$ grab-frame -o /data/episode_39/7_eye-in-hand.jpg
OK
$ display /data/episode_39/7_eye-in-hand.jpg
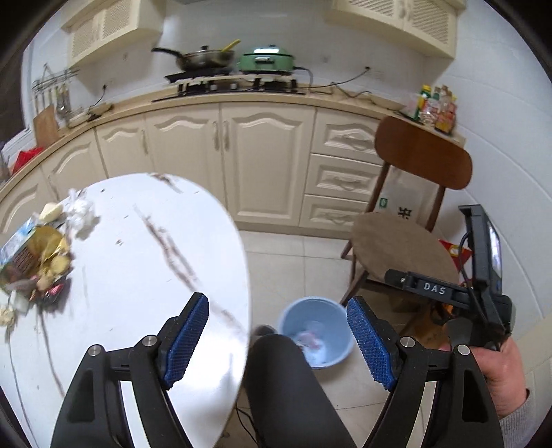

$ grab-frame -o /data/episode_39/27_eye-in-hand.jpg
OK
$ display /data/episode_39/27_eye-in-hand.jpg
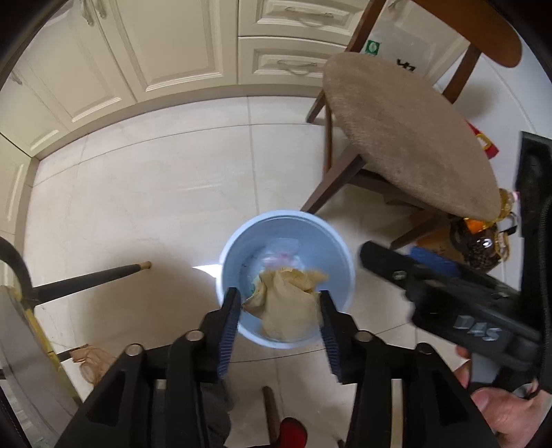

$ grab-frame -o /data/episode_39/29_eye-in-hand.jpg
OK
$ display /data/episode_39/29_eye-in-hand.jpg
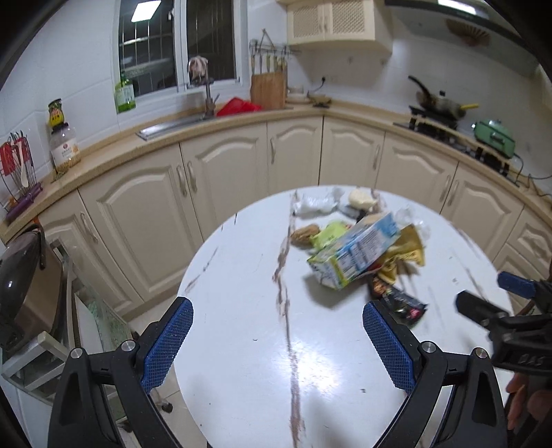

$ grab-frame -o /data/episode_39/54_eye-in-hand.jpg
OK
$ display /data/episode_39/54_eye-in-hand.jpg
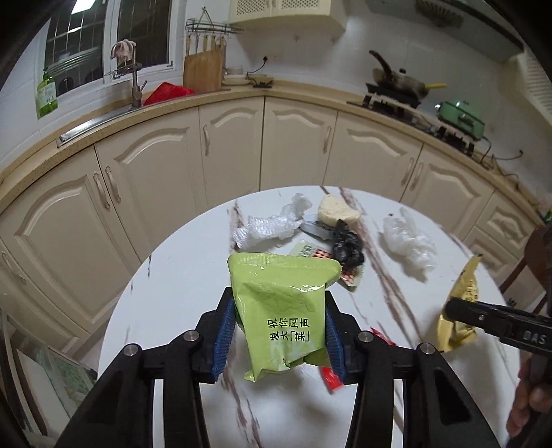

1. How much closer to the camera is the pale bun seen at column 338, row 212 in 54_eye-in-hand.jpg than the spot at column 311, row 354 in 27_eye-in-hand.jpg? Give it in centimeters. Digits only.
37.4
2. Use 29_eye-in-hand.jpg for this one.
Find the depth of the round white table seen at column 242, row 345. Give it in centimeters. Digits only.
24.3
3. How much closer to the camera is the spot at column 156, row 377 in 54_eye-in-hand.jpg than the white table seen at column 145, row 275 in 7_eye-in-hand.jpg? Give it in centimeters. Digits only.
14.1
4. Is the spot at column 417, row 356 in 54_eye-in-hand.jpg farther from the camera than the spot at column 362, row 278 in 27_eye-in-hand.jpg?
no
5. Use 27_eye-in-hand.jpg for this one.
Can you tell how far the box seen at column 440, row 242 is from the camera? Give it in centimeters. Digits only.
60.7
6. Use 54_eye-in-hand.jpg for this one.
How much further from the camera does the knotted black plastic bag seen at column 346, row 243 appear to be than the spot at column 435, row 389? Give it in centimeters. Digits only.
18.9
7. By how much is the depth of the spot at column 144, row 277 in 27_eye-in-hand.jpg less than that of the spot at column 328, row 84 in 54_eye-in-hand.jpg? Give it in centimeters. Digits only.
57.9
